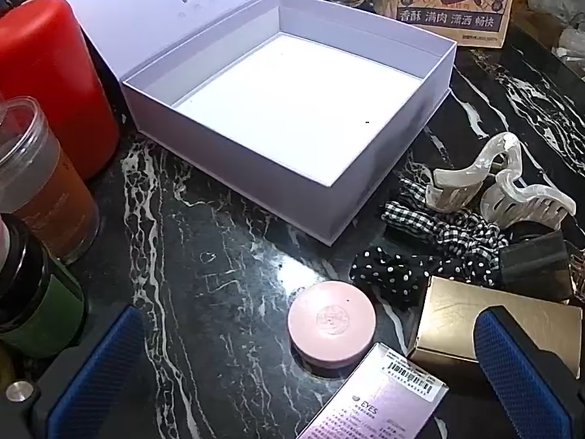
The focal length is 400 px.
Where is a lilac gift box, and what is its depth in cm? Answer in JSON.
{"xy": [298, 100], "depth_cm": 37.4}
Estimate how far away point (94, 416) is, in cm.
7.3
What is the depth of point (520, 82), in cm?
39.7
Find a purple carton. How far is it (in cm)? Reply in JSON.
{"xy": [366, 426], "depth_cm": 18.0}
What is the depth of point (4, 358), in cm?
19.1
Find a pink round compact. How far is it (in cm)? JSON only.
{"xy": [330, 314], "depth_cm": 21.9}
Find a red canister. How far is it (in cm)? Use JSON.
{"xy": [34, 50], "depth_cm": 22.6}
